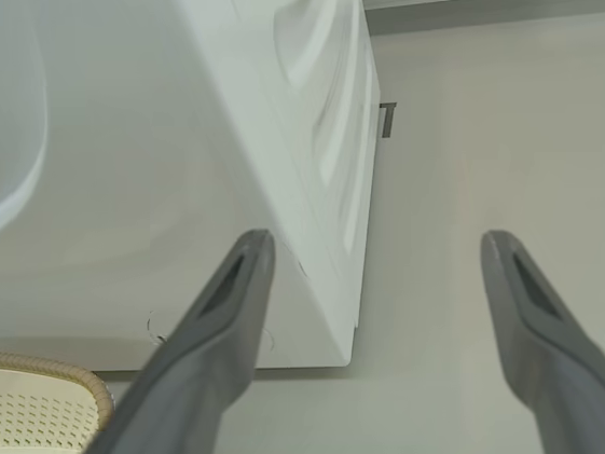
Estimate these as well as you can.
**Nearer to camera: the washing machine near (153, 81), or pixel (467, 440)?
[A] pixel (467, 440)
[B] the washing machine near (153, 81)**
B

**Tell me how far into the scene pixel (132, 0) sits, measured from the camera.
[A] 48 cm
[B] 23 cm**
B

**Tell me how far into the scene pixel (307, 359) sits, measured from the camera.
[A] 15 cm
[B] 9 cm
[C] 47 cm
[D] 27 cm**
C

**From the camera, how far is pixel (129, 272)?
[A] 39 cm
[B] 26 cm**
A

